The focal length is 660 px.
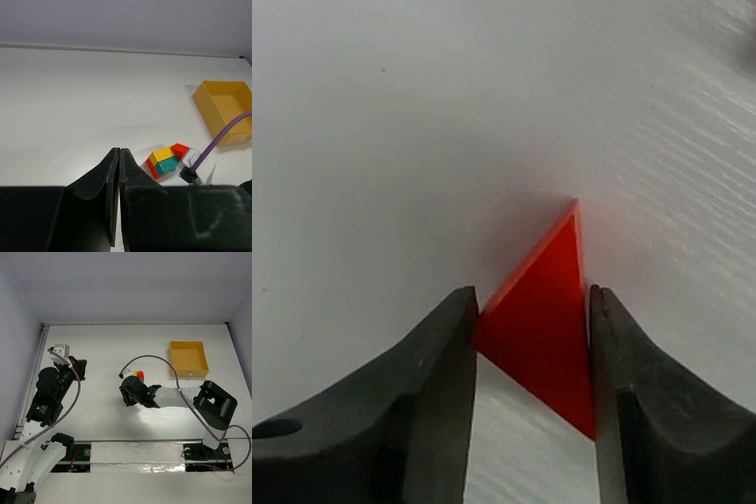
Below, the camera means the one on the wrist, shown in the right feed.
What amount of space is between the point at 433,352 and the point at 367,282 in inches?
2.69

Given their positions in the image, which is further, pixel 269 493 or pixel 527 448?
pixel 527 448

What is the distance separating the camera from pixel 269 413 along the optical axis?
0.602 ft

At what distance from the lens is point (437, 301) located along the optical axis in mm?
168

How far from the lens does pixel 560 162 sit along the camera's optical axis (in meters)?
0.15

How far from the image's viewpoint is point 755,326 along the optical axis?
0.506 feet

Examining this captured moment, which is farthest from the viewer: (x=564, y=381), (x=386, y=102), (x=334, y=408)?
(x=386, y=102)

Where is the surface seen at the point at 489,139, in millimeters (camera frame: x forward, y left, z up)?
(156, 3, 27)

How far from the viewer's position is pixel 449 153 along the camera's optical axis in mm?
159

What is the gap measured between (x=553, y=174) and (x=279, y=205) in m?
0.07

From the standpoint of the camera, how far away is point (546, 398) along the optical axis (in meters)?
0.14

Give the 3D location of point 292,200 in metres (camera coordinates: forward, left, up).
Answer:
(0.169, 0.053, 0.013)

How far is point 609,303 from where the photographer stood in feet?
0.43

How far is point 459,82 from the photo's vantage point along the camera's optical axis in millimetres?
155

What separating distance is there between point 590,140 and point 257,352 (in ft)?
0.34

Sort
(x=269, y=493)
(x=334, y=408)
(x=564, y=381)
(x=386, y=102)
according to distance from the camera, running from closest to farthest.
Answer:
(x=269, y=493) < (x=334, y=408) < (x=564, y=381) < (x=386, y=102)

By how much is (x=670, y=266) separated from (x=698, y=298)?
0.034ft

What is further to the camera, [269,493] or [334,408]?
[334,408]

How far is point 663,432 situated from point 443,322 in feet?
0.20

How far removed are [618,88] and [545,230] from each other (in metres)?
0.04

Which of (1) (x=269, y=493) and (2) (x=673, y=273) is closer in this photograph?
(1) (x=269, y=493)

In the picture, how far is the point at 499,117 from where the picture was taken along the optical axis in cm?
15.5

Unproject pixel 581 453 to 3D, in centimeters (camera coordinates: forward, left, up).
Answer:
(16.9, -2.0, -5.1)
